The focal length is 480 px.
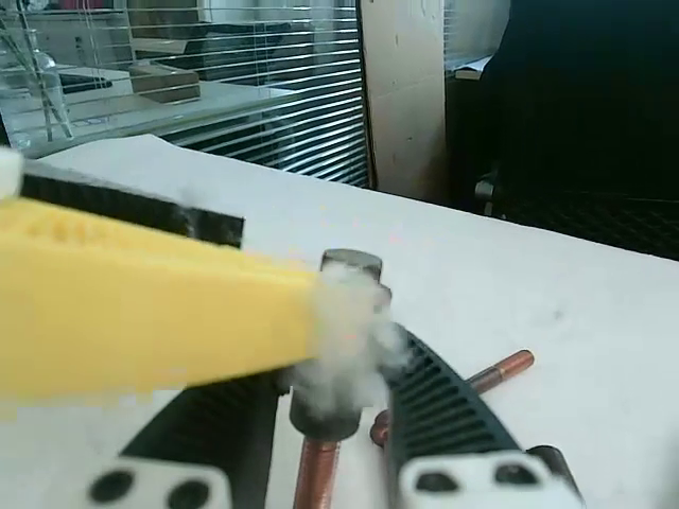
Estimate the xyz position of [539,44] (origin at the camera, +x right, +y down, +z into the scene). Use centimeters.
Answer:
(26.4, -29.3, 66.6)

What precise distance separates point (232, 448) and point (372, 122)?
1.191 m

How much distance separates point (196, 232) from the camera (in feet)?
0.394

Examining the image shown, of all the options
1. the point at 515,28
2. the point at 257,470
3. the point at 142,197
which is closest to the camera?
the point at 257,470

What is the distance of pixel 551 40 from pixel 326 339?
694 millimetres

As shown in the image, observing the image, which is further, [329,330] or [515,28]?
[515,28]

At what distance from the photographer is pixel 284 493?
8.09 inches

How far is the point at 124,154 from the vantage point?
26.44 inches

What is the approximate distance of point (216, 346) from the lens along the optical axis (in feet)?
0.267

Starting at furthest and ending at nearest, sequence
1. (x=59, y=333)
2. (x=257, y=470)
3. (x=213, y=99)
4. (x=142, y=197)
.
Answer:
(x=213, y=99) → (x=142, y=197) → (x=257, y=470) → (x=59, y=333)

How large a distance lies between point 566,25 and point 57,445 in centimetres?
71.2

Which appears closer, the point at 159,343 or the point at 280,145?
the point at 159,343

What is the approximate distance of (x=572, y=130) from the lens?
69.4 cm

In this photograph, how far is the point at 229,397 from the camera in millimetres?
97

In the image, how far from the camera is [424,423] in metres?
0.089

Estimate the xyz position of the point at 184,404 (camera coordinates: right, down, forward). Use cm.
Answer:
(-3.2, 2.9, 9.3)

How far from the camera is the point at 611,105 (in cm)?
65.3

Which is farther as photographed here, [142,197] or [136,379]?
[142,197]

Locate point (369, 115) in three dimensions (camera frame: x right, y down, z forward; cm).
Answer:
(5.2, -34.9, 119.2)

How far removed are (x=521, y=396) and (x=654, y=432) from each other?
0.206 ft

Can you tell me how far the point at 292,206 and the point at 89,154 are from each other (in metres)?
0.354

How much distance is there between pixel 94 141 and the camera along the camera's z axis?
0.739 metres

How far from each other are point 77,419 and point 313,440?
0.572 feet
